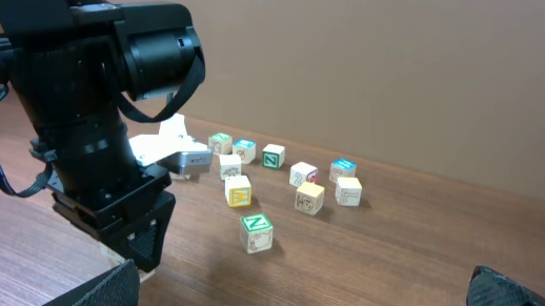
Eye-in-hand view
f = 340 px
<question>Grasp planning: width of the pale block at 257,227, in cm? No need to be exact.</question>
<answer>Approximately 4 centimetres.</answer>
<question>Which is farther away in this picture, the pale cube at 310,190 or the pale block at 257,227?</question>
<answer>That's the pale cube.</answer>
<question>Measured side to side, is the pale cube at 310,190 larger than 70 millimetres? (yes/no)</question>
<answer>no</answer>
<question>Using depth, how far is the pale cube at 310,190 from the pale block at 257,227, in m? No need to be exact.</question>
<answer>The distance is about 0.11 metres.</answer>
